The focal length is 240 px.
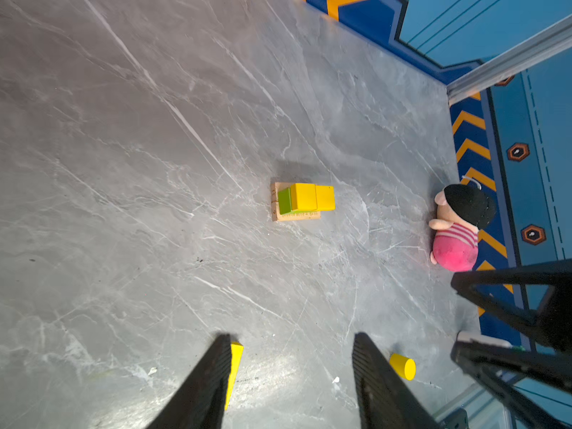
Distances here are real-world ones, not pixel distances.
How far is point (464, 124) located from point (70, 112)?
890 millimetres

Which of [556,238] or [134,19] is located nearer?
[134,19]

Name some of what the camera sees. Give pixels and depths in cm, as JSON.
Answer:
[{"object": "green bar", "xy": [284, 200], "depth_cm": 31.4}]

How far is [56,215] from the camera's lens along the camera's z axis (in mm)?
227

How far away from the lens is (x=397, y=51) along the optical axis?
57.5cm

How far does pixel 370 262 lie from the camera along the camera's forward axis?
423mm

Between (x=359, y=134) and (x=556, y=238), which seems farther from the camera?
(x=556, y=238)

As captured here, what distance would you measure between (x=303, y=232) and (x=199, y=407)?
0.298 m

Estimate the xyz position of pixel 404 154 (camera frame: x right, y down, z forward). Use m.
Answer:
(0.261, -0.123, 0.517)

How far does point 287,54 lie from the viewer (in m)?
0.388

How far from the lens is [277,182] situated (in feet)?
1.139

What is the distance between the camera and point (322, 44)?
1.420ft

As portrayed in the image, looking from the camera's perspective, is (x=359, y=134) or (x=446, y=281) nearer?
(x=359, y=134)

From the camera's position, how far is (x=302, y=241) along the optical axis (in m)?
0.356

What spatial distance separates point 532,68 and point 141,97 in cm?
86.0

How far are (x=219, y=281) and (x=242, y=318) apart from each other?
0.053 meters

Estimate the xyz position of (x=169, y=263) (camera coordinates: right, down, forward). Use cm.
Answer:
(-12.6, 4.9, 26.8)

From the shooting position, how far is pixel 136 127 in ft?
0.879
